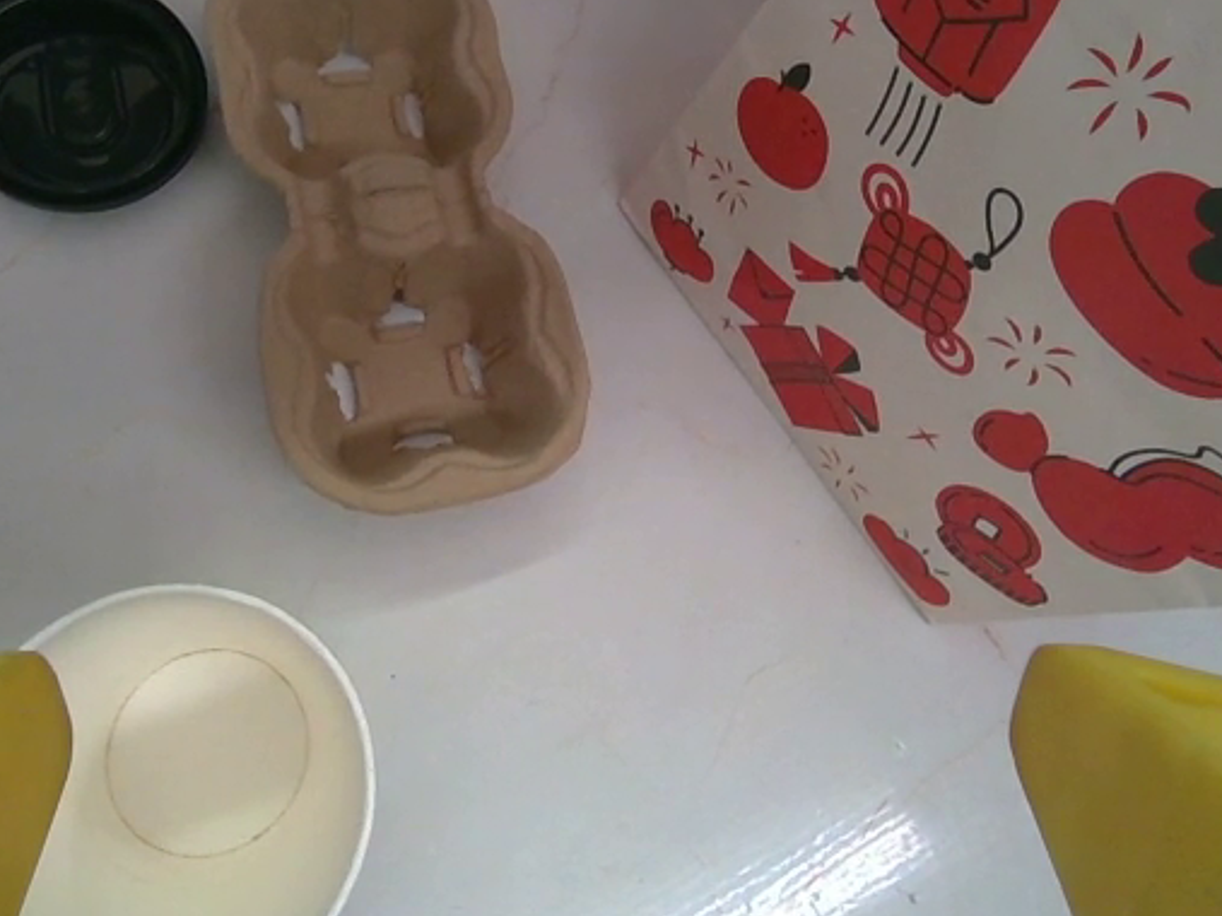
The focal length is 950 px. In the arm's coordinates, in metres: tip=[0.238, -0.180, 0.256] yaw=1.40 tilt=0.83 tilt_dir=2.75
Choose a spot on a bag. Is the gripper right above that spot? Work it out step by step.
Bag: pixel (1003, 201)
Spot straight below the gripper: (366, 699)
Error right in the picture ~ 0.139 m
Error up in the picture ~ 0.114 m
Picture right, in the arm's axes = (cos(yaw), sin(yaw)) = (cos(1.40), sin(1.40)) = (0.170, 0.985)
Picture up, in the arm's axes = (-sin(yaw), cos(yaw)) = (-0.985, 0.170)
Move = error right * picture right + error up * picture up = 0.139 * (0.170, 0.985) + 0.114 * (-0.985, 0.170) = (-0.089, 0.156) m
Goal = tip + move = (0.238, -0.180) + (-0.089, 0.156) = (0.149, -0.024) m
Distance to move = sqrt((-0.089)**2 + 0.156**2) = 0.180 m
Lined up (within 0.02 m)? 0.180 >= 0.02, so no
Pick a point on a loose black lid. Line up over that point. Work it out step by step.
Loose black lid: pixel (68, 90)
Spot straight below the gripper: (366, 699)
Error right in the picture ~ -0.122 m
Error up in the picture ~ 0.211 m
Picture right, in the arm's axes = (cos(yaw), sin(yaw)) = (cos(1.40), sin(1.40)) = (0.170, 0.985)
Picture up, in the arm's axes = (-sin(yaw), cos(yaw)) = (-0.985, 0.170)
Move = error right * picture right + error up * picture up = -0.122 * (0.170, 0.985) + 0.211 * (-0.985, 0.170) = (-0.229, -0.084) m
Goal = tip + move = (0.238, -0.180) + (-0.229, -0.084) = (0.009, -0.264) m
Distance to move = sqrt((-0.229)**2 + (-0.084)**2) = 0.244 m
Lined up before the move (within 0.02 m)? 0.244 >= 0.02, so no
